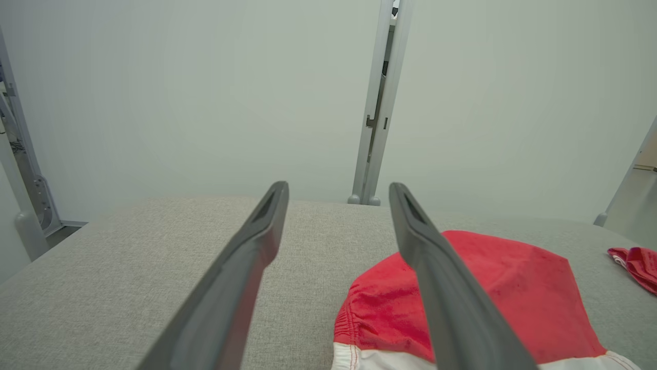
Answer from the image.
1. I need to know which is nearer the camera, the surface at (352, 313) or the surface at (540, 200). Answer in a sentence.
Of the two, the surface at (352, 313) and the surface at (540, 200), the one nearest the camera is the surface at (352, 313).
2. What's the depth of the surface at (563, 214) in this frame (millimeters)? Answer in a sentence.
From the look of it, the surface at (563, 214) is 916 millimeters from the camera.
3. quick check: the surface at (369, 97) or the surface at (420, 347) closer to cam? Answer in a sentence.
Comparing the surface at (369, 97) and the surface at (420, 347), the smaller distance from the camera belongs to the surface at (420, 347).
